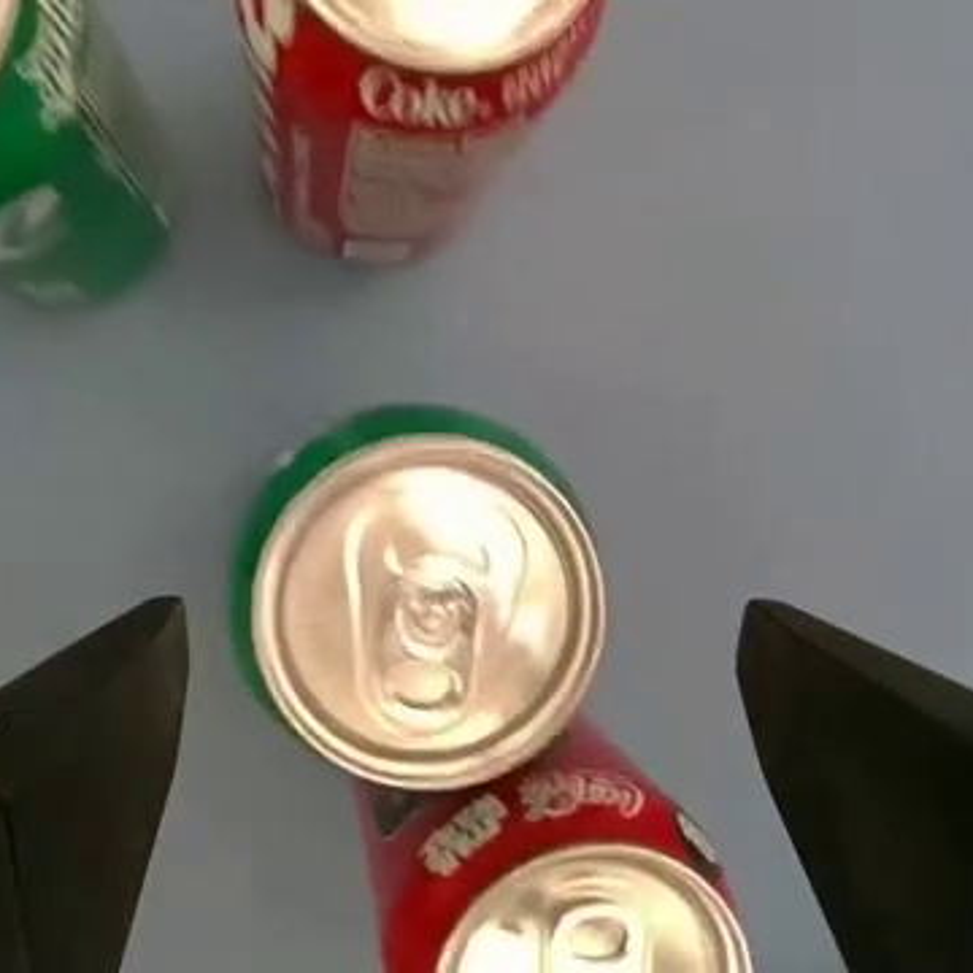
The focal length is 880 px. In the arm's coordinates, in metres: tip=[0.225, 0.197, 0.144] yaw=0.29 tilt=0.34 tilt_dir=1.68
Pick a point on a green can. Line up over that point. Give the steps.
Green can: pixel (425, 609)
Spot straight below the gripper: (451, 609)
Gap right in the image: about -0.003 m
Gap up in the image: about 0.000 m
Image right, in the arm's axes = (cos(yaw), sin(yaw)) = (cos(0.29), sin(0.29)) = (0.958, 0.286)
Image up, in the arm's axes = (-sin(yaw), cos(yaw)) = (-0.286, 0.958)
Move = gap right * image right + gap up * image up = -0.003 * (0.958, 0.286) + 0.000 * (-0.286, 0.958) = (-0.003, -0.001) m
Target = tip + move = (0.225, 0.197) + (-0.003, -0.001) = (0.222, 0.196) m
Distance to move = sqrt((-0.003)^2 + (-0.001)^2) = 0.003 m
Lined up already (within 0.02 m)? 0.003 < 0.02, so yes
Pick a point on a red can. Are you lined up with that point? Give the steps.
Red can: pixel (568, 893)
Spot straight below the gripper: (451, 609)
Gap right in the image: about 0.020 m
Gap up in the image: about -0.047 m
Image right, in the arm's axes = (cos(yaw), sin(yaw)) = (cos(0.29), sin(0.29)) = (0.958, 0.286)
Image up, in the arm's axes = (-sin(yaw), cos(yaw)) = (-0.286, 0.958)
Move = gap right * image right + gap up * image up = 0.020 * (0.958, 0.286) + (-0.047) * (-0.286, 0.958) = (0.033, -0.039) m
Target = tip + move = (0.225, 0.197) + (0.033, -0.039) = (0.258, 0.158) m
Distance to move = sqrt(0.033^2 + (-0.039)^2) = 0.051 m
Lined up (within 0.02 m)? 0.051 >= 0.02, so no
